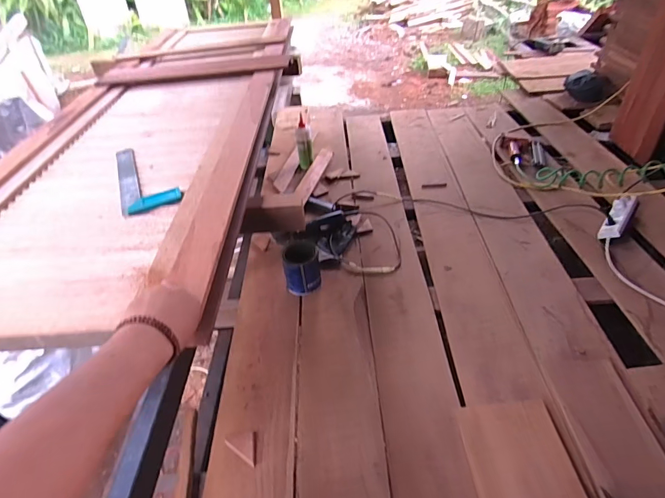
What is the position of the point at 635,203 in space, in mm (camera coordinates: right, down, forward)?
(903, -137, 1196)

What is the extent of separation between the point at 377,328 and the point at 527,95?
1.50 metres

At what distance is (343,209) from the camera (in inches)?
56.92

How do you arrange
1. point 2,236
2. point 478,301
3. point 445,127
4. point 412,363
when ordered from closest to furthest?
point 2,236
point 412,363
point 478,301
point 445,127

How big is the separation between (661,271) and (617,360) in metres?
0.33

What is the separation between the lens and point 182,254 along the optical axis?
615mm

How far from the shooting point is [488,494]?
0.77 m

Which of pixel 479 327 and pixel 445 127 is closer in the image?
pixel 479 327

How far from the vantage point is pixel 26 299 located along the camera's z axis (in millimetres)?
589

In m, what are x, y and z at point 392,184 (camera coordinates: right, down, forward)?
(0.232, -0.250, 1.550)

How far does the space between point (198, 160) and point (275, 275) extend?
48.7cm

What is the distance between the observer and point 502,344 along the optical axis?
1016mm

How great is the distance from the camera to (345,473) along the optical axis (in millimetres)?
823

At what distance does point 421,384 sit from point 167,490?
2.003 feet

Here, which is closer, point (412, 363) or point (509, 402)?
point (509, 402)

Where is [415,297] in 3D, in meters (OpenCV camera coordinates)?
(0.238, 0.139, 1.149)

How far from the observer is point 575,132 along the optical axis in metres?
1.62

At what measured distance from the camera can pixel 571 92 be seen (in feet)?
5.54

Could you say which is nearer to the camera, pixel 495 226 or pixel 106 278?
pixel 106 278

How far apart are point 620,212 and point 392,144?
0.91 meters

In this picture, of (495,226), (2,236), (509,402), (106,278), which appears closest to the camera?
(106,278)

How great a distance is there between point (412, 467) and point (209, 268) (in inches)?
23.18

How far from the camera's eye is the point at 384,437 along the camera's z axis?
87.1 centimetres
